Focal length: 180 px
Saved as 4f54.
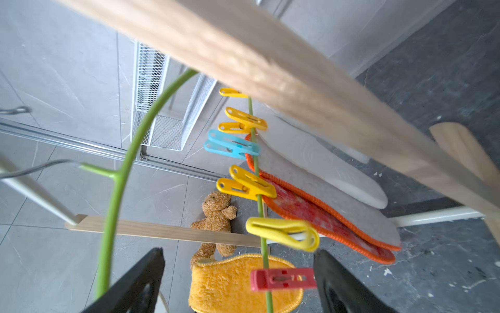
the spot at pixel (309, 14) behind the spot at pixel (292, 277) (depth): 19.0 centimeters
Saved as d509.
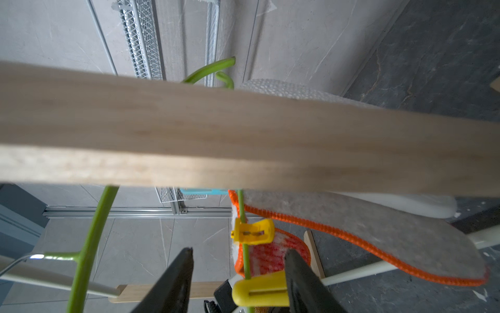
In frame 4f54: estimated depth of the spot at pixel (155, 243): 68.5 centimeters
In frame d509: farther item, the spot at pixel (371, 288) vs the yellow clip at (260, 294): The spot at pixel (371, 288)
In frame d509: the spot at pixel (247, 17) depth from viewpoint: 29.1 centimeters
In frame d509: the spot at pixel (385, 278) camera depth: 28.0 centimeters
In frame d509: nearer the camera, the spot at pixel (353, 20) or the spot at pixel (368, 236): The spot at pixel (368, 236)
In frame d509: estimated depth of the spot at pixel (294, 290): 8.1 centimeters
